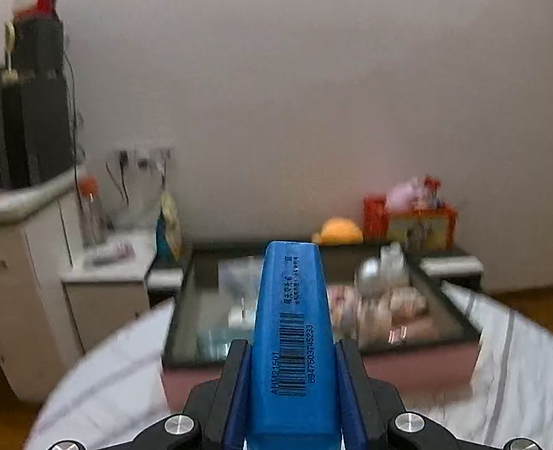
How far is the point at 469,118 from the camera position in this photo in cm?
142.8

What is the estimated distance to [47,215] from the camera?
41.01 inches

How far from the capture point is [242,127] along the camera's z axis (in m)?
1.380

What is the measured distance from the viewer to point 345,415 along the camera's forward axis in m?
0.085

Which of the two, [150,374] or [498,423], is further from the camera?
[150,374]

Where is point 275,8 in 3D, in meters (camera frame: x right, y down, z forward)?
(-0.009, -0.792, 1.248)

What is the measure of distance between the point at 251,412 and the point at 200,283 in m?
0.402

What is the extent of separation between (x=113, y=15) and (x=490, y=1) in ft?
5.033

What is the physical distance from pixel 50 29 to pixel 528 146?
6.594 ft

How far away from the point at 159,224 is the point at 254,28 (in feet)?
2.555

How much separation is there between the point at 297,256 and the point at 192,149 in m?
1.330

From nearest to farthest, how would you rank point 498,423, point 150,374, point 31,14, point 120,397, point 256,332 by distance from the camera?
1. point 256,332
2. point 498,423
3. point 120,397
4. point 150,374
5. point 31,14

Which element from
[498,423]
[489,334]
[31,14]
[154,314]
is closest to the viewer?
[498,423]

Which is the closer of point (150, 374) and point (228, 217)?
point (150, 374)

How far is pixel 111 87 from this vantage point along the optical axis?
1287mm

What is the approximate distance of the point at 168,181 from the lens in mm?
1420

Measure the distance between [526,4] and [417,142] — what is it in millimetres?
917

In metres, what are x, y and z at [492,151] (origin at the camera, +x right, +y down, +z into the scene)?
(0.946, -0.338, 1.482)

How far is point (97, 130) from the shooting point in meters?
1.333

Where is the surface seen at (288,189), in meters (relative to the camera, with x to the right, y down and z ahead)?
(0.044, -0.135, 1.469)

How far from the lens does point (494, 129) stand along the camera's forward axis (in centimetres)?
145.2

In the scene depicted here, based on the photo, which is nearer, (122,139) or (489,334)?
(489,334)

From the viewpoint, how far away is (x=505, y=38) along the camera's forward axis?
1321 millimetres
